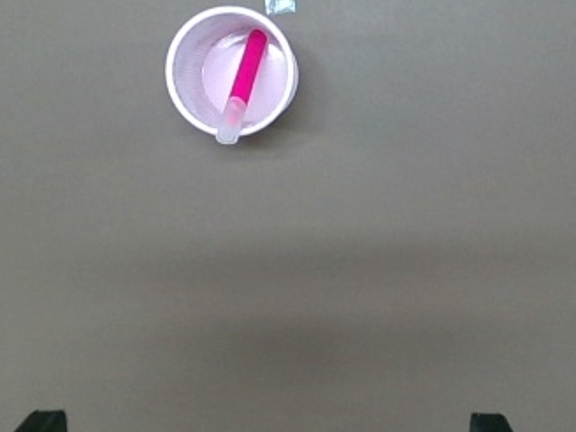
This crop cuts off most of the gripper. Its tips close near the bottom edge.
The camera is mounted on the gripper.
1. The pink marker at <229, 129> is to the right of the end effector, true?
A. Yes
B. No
B
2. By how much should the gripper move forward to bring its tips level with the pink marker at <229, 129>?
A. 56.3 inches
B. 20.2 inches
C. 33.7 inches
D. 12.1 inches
D
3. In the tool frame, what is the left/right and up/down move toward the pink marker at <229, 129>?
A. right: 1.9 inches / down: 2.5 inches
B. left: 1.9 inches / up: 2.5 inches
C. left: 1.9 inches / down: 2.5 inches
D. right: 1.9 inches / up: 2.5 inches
B
